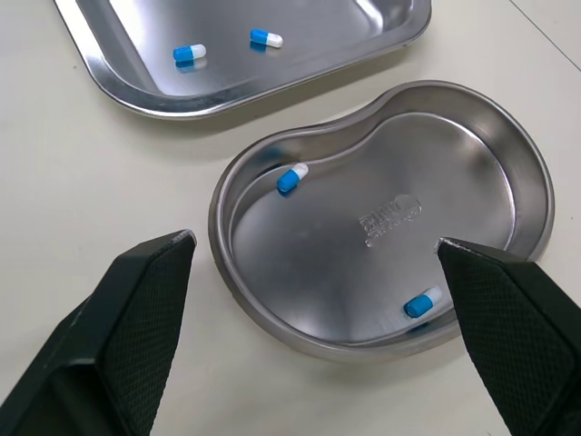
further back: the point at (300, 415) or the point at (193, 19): the point at (193, 19)
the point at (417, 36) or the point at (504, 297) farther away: the point at (417, 36)
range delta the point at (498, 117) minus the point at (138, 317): 13 centimeters
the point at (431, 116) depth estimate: 21 centimeters
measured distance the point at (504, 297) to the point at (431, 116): 16 centimeters
